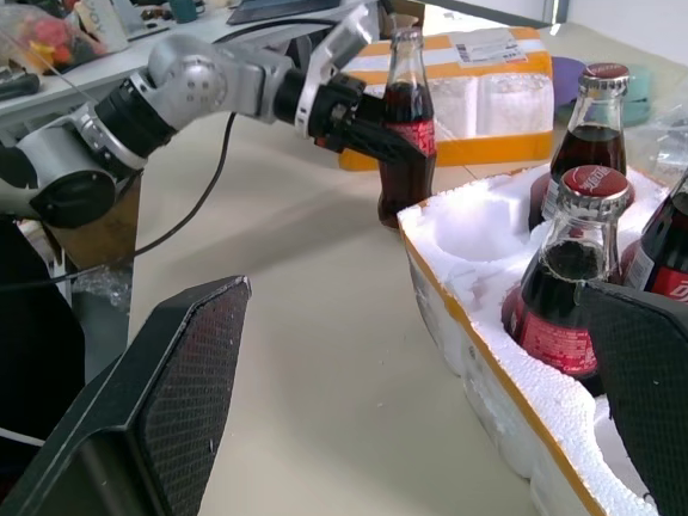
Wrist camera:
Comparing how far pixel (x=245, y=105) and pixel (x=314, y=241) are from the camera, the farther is pixel (x=314, y=241).
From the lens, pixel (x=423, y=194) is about 47 cm away.
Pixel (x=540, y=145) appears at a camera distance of 53 cm.
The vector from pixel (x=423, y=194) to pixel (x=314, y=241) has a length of 12 cm.
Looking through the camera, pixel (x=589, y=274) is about 22 cm away.
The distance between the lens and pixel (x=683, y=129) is 46 cm.
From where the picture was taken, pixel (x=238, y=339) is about 9 cm away.
